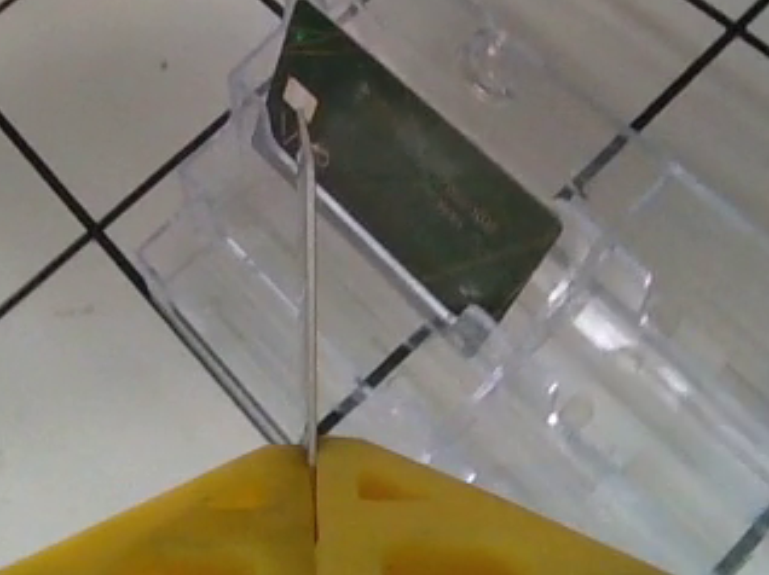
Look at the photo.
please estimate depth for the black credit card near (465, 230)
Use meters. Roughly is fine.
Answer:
0.22 meters.
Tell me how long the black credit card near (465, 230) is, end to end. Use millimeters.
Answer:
83 millimeters.
